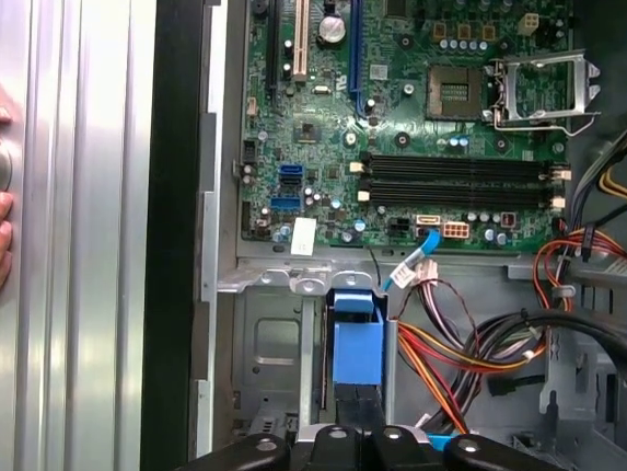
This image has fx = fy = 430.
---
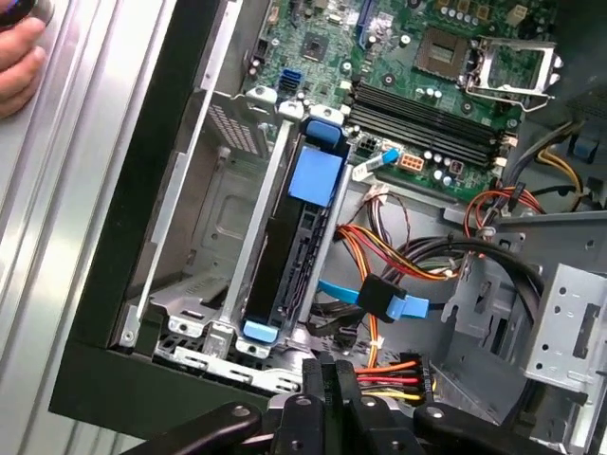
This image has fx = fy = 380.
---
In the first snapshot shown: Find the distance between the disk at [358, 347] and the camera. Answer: Around 187 millimeters.
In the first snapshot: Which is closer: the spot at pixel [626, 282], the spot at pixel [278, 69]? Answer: It looks like the spot at pixel [626, 282] is nearer.
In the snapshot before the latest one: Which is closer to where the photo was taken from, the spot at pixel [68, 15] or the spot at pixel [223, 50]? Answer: The spot at pixel [223, 50], it seems.
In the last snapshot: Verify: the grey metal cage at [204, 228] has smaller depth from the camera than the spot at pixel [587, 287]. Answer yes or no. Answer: no
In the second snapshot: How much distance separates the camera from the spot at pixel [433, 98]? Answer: That's 339 millimeters.
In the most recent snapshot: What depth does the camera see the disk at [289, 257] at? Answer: About 195 millimeters from the camera.
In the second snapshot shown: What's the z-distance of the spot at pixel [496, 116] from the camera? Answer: It's 342 millimeters away.
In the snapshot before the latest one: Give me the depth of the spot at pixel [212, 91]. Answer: Depth: 180 millimeters.
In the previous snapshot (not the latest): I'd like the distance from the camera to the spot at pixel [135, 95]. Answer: Approximately 354 millimeters.
